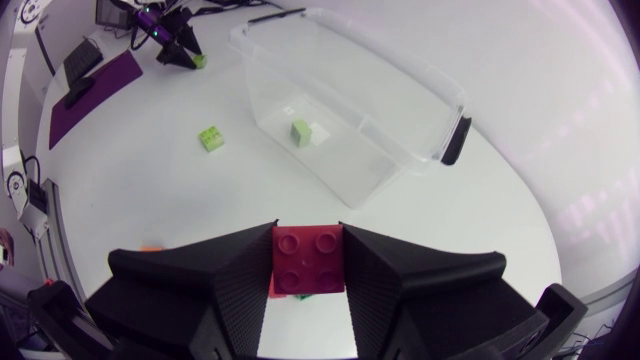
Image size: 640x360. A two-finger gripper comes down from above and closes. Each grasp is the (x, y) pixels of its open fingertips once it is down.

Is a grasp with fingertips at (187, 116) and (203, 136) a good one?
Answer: No

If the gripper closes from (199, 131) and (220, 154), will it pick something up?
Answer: Yes

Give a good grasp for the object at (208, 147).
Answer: [[198, 149], [225, 133]]

